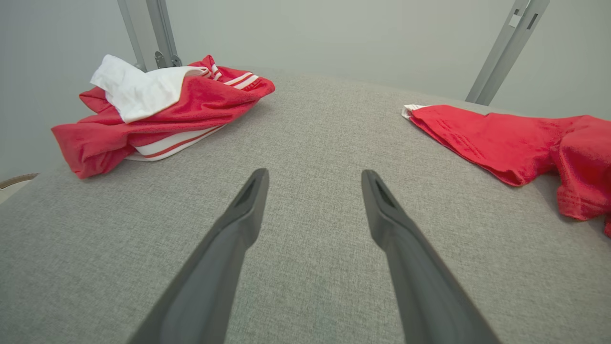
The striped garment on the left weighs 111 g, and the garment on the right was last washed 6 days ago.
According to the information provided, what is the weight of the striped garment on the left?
111 g

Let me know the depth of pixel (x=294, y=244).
roughly 17.3 centimetres

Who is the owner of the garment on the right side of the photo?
The photo does not allow one to tell who owns that garment.

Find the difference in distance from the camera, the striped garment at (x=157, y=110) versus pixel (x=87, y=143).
roughly 3.0 centimetres

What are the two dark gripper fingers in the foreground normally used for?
They are normally used for grasping and holding objects.

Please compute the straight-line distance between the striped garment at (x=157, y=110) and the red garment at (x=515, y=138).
roughly 38.0 centimetres

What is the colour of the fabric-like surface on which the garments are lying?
The surface is grey.

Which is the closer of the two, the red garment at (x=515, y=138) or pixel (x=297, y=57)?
the red garment at (x=515, y=138)

